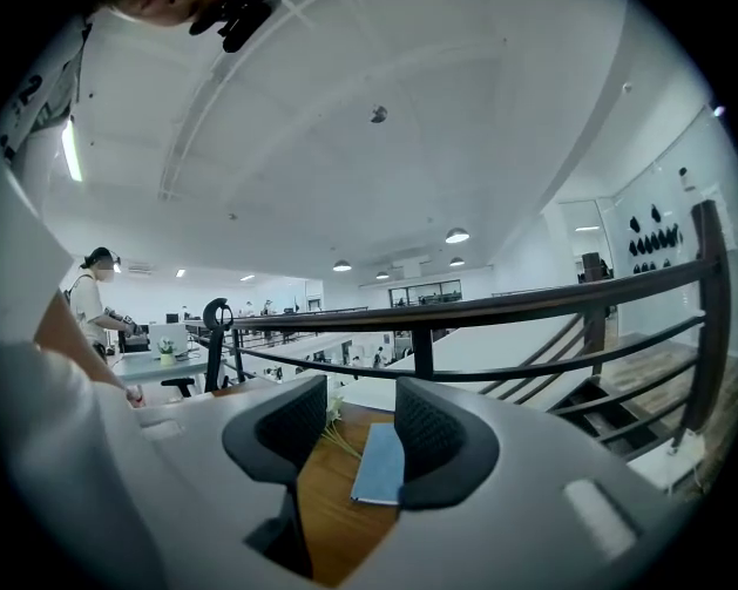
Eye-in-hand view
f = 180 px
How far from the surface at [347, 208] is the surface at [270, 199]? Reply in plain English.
My estimate is 1.61m.
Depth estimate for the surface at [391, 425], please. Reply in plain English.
Depth: 0.37m.
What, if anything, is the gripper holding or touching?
The gripper does not appear to be holding anything; a blue item lies between its open jaws.
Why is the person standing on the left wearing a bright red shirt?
The shirt is not red; it is white.
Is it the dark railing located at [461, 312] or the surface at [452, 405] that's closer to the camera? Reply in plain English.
The surface at [452, 405], it seems.
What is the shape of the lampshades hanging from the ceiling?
Dome-shaped
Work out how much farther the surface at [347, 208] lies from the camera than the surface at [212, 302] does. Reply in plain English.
I'd say 2.89m.
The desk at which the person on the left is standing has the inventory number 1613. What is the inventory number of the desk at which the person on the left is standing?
1613
